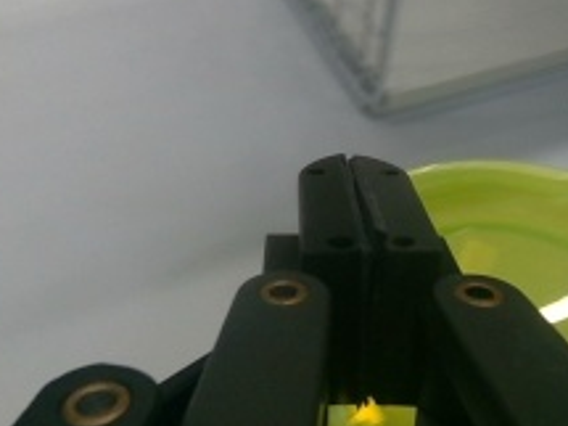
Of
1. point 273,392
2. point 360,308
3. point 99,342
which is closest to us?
point 273,392

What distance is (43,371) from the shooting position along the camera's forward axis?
180 millimetres

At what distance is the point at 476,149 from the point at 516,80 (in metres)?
0.053

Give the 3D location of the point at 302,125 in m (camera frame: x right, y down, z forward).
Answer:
(0.008, -0.037, 0.245)

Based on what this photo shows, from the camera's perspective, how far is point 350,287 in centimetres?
8.6

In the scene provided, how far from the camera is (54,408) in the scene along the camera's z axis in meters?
0.060

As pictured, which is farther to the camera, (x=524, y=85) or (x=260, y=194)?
(x=524, y=85)

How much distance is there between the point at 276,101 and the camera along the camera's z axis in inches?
9.99

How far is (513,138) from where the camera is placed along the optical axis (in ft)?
0.794

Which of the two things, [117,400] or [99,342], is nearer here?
[117,400]

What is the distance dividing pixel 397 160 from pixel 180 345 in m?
0.113

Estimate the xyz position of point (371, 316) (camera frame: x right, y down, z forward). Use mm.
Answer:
(13, 15, 85)

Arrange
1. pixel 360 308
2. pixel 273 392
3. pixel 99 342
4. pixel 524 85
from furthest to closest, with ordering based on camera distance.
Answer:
pixel 524 85 → pixel 99 342 → pixel 360 308 → pixel 273 392

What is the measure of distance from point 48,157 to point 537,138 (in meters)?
0.203

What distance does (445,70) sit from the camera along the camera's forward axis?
0.808ft

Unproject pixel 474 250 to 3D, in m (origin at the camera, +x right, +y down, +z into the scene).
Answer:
(0.068, 0.013, 0.202)

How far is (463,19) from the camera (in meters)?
0.268

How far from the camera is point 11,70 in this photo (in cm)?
26.5

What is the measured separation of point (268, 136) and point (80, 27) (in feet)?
0.386

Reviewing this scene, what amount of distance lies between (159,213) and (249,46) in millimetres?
105

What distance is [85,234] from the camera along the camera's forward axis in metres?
0.210

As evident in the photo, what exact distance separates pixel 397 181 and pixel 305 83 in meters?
0.159
